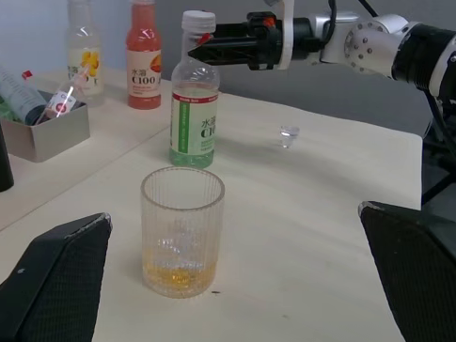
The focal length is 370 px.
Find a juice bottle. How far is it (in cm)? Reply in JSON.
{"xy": [142, 42], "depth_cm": 63.7}
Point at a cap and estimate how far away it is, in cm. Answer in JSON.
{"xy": [196, 21], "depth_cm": 42.2}
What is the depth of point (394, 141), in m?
0.63
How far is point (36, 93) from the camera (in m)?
0.55
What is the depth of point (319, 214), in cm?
43.5
